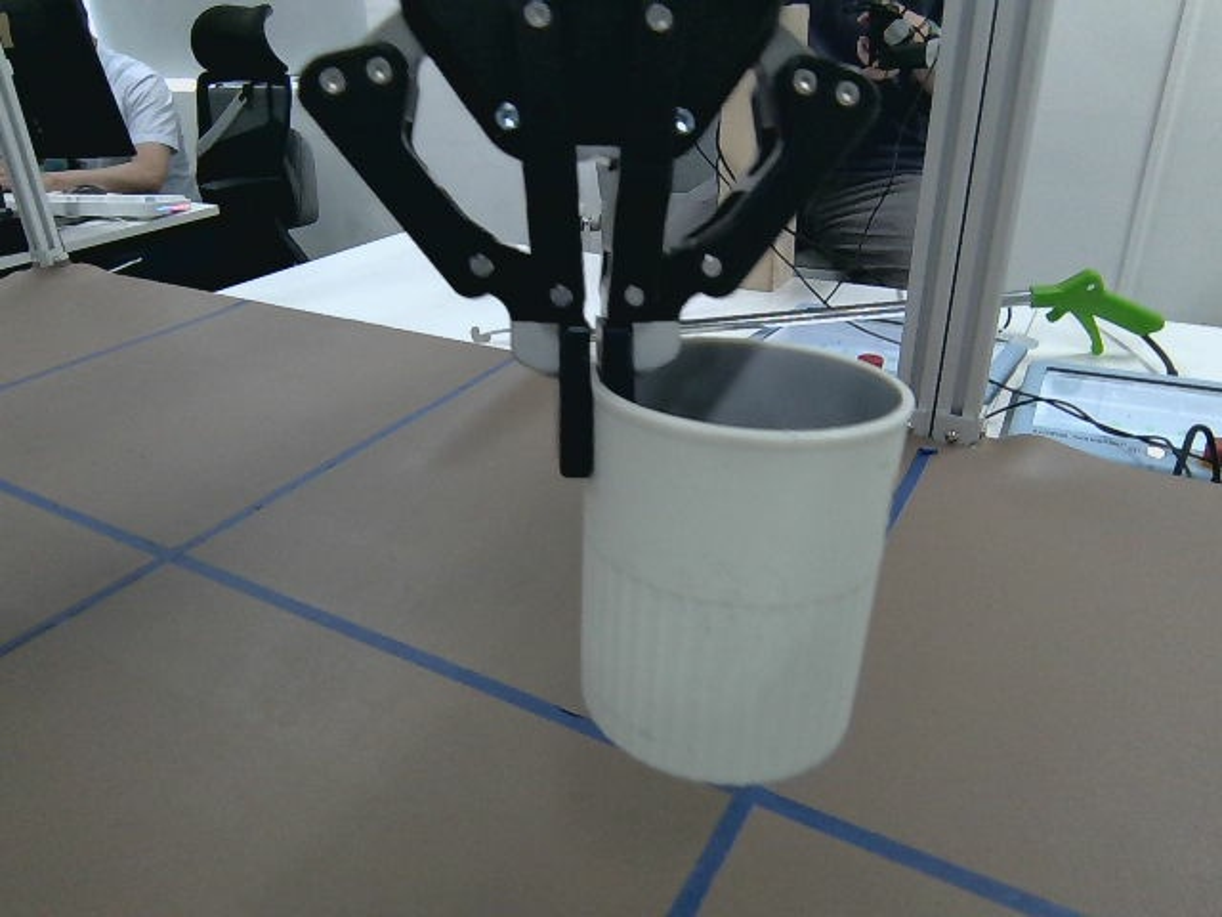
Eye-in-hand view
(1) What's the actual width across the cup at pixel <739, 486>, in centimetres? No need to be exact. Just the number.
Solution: 8
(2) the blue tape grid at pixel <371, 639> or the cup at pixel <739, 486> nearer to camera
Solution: cup
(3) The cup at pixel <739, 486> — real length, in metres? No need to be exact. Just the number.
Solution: 0.13
